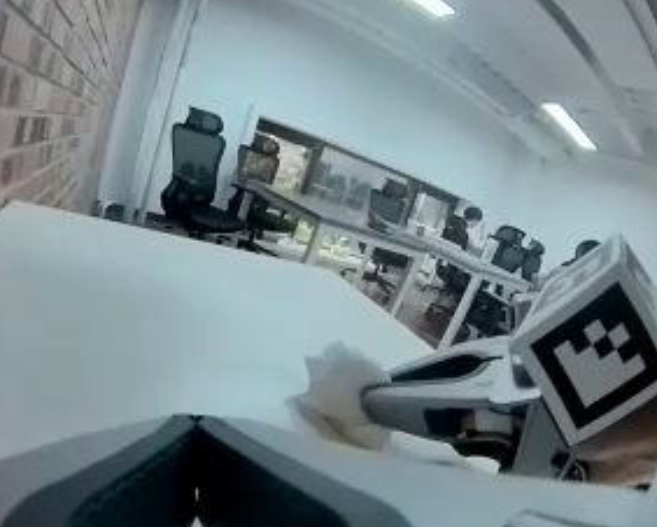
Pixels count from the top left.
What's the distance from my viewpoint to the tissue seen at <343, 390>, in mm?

271 millimeters

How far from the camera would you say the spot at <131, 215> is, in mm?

2908 millimeters

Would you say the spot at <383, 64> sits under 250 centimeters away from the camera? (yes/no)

No

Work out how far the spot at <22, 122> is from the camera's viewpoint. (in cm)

35.4 centimeters

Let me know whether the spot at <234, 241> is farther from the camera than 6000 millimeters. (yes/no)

No

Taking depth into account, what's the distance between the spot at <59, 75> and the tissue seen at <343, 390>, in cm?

72.9 centimeters

